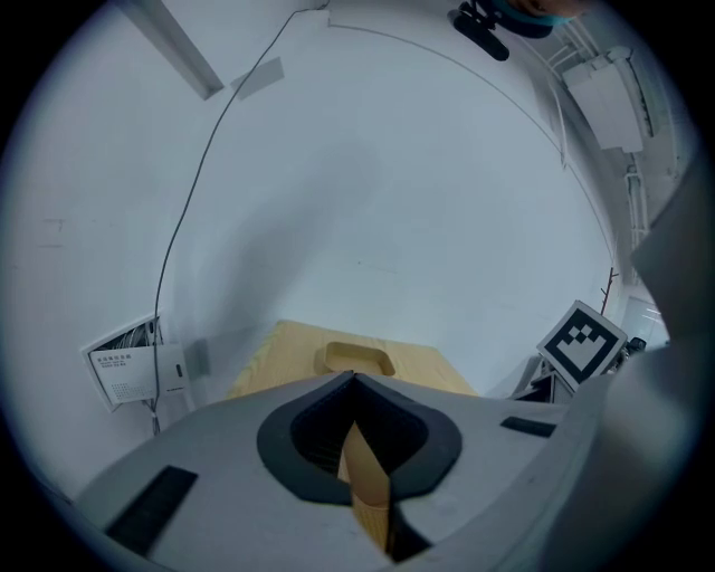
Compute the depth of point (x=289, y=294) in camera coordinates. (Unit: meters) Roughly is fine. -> 0.53
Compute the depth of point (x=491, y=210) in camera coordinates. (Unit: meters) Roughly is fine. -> 0.54
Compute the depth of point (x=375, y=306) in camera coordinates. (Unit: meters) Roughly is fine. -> 0.57
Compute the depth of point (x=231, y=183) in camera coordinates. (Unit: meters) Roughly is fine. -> 0.43
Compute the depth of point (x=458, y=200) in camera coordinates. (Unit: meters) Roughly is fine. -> 0.52
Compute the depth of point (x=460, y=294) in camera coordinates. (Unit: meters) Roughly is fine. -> 0.60
